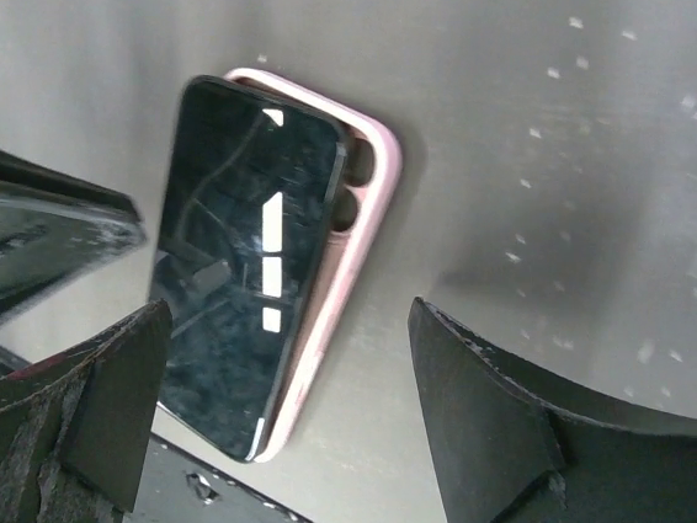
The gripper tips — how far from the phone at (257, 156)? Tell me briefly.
Straight-line range from the fingertips to the phone at (257, 156): 5.5 centimetres.
